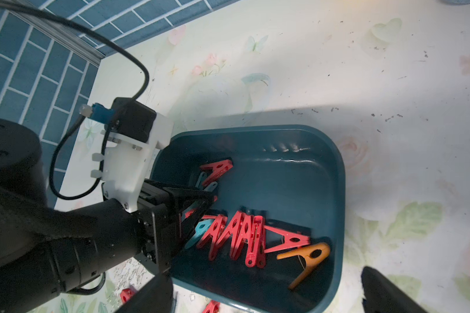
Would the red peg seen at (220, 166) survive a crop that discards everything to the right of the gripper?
yes

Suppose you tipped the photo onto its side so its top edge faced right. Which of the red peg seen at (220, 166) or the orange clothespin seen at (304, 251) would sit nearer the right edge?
the red peg

